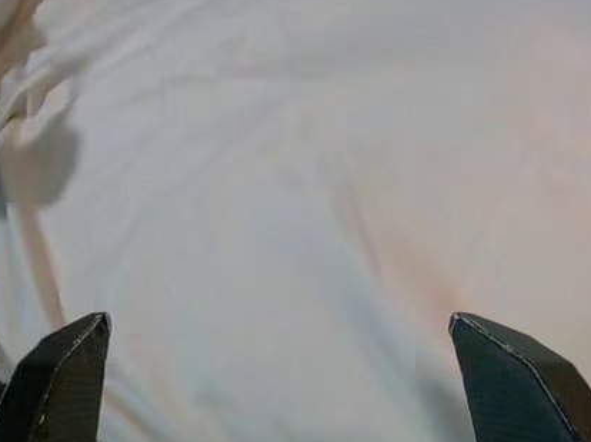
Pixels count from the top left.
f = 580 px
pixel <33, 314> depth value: 273 millimetres
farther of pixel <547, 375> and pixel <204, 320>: Pixel <204, 320>
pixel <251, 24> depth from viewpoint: 315 millimetres
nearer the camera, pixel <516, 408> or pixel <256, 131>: Pixel <516, 408>
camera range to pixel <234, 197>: 243 millimetres
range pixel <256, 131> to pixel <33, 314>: 141 millimetres
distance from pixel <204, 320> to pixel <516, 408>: 149 millimetres
